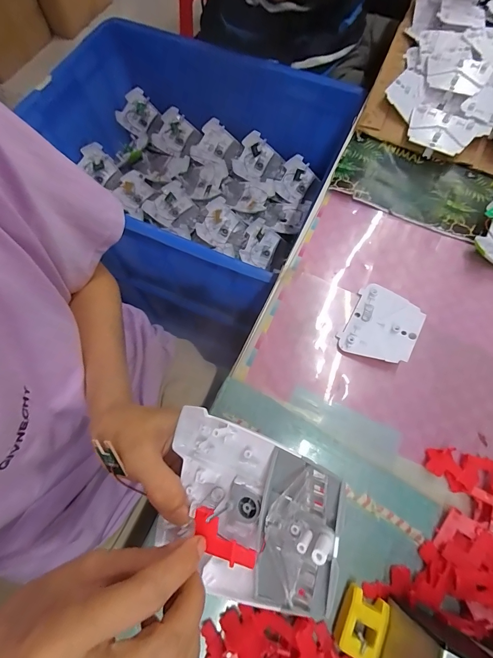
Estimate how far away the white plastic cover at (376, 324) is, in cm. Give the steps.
Opposite edges: (389, 290), (358, 356)
Actual size ≈ 7.4 cm
Size in pixels = √((389 − 358)² + (356 − 290)²) = 73 px
Focal length ≈ 330 px
Distance = focal length × actual size / size in pixels = 330 × 7.4 / 73 = 33.5 cm
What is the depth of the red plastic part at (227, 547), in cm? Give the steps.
Opposite edges: (194, 513), (253, 568)
Actual size ≈ 4.4 cm
Size in pixels = √((253 − 194)² + (568 − 513)²) = 81 px
Distance = focal length × actual size / size in pixels = 330 × 4.4 / 81 = 17.9 cm
